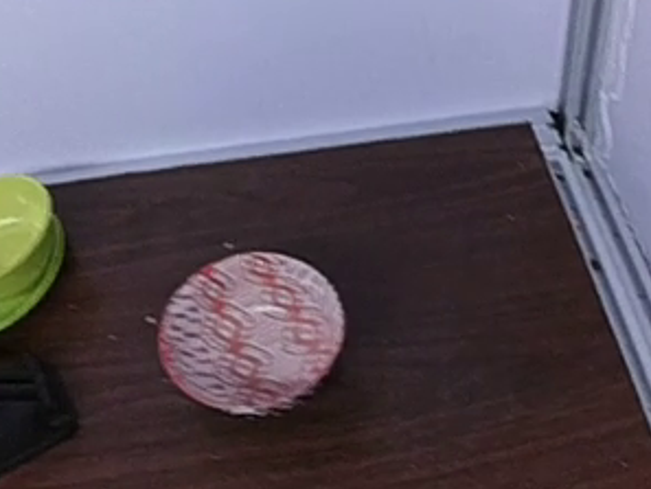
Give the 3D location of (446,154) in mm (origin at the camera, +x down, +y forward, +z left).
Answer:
(-76, 625, -102)

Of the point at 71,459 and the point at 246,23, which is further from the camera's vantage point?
the point at 246,23

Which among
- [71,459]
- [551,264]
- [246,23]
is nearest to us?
[71,459]

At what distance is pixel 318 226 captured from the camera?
1.929ft

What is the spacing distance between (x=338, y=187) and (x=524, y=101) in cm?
19.6

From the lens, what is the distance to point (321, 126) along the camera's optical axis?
0.66 m

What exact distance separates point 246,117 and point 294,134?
0.152 ft

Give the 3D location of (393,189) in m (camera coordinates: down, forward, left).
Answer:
(-0.045, 0.605, -0.056)

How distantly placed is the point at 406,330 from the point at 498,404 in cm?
8.5

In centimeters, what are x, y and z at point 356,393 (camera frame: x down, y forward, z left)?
(9.8, 48.8, -1.9)

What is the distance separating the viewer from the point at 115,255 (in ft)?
1.94

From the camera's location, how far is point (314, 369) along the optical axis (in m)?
0.46

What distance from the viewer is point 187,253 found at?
0.58 meters

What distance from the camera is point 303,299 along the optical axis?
0.50 meters

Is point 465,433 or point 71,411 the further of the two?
point 71,411

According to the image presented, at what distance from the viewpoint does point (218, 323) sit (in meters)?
0.51

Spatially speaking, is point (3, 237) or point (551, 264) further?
point (3, 237)

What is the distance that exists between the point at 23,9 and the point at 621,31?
49.0 centimetres

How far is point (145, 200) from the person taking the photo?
0.63 m

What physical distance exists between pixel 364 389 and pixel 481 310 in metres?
0.10

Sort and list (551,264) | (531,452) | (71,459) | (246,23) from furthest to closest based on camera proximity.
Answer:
(246,23), (551,264), (71,459), (531,452)

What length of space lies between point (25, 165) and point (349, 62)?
0.32 meters

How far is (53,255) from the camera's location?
1.849 ft
